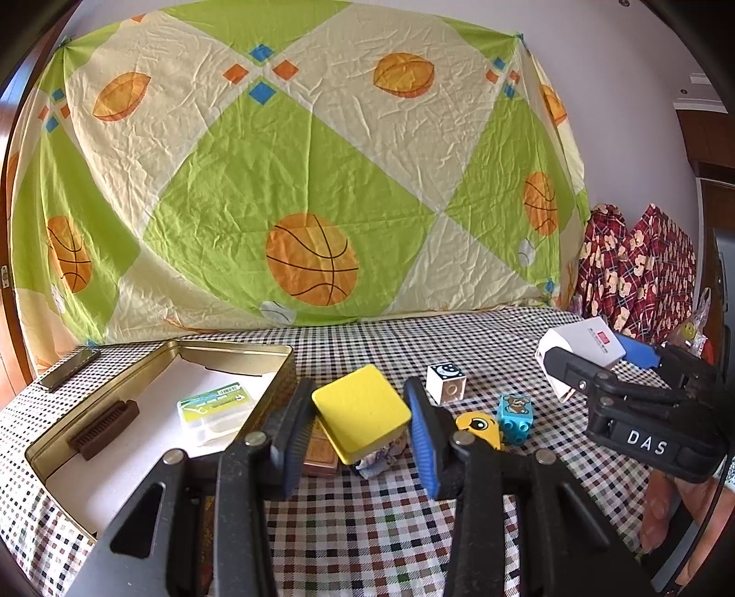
Operator: I need to know which of the point at column 536, row 124 and the white box at column 583, row 342 is farther from the camera.
Robot: The point at column 536, row 124.
Operator: Which has the larger distance to the camera, the green label at column 215, row 407 or the white cube at column 445, row 382?
Robot: The white cube.
Operator: Compared with the open gold tin at column 152, row 363, is the yellow square box at column 361, row 413 farther from the camera?
Robot: No.
Operator: Q: distance between the open gold tin at column 152, row 363 and the yellow square box at column 361, row 413?
Robot: 33.3 centimeters.
Operator: Depth to the point at column 316, row 491, please.
Robot: 18.1 centimeters.
Operator: what is distance of the point at column 566, row 265 to the camera
Robot: 61.6 centimeters.
Operator: Report the depth value at the point at column 128, row 358.
Robot: 37.2 centimeters.
Operator: How much distance separates the camera from the point at column 406, row 413?
Robot: 9.8 centimeters.
